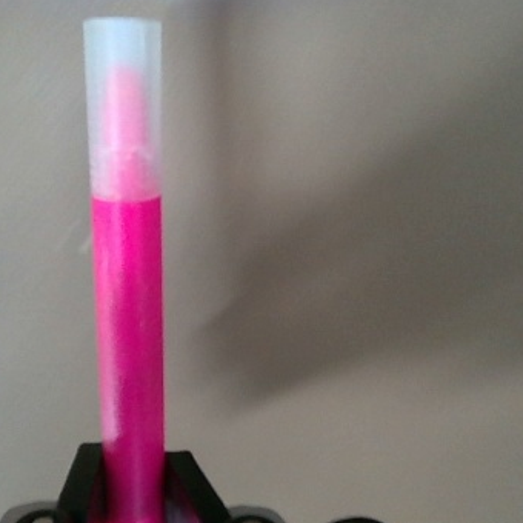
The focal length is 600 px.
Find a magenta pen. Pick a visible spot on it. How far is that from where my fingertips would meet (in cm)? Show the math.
Where the fingertips would meet: pixel (144, 482), depth ≈ 16.4 cm
Magenta pen: pixel (120, 43), depth ≈ 11.7 cm
Forward = object depth - fingertip depth = 11.7 - 16.4 = -4.7 cm
Right of the fingertips ≈ -0.2 cm
Down from the fingertips ≈ -10.3 cm
Total distance = sqrt(forward^2 + right^2 + down^2) = sqrt((-4.7)^2 + (-0.2)^2 + (-10.3)^2) = 11.3 cm
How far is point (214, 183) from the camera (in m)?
0.170
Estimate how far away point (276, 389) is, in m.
0.198
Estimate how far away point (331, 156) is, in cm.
15.9
